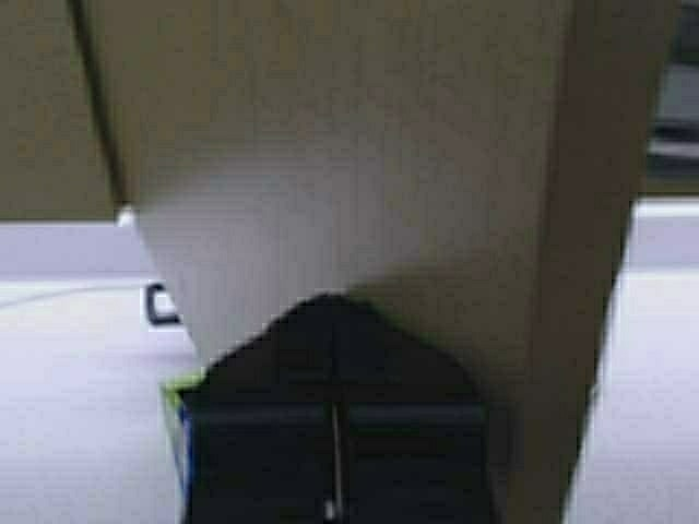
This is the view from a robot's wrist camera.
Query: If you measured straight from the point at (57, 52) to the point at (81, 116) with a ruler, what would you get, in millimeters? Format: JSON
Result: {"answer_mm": 42}
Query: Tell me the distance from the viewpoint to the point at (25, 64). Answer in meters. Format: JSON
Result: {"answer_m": 0.447}
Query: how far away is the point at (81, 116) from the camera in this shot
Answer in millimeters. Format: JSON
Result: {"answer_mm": 468}
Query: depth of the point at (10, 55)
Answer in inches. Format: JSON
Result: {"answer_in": 17.5}
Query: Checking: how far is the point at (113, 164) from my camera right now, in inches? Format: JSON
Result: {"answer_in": 19.9}
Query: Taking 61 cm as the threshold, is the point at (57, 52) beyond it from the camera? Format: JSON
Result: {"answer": false}
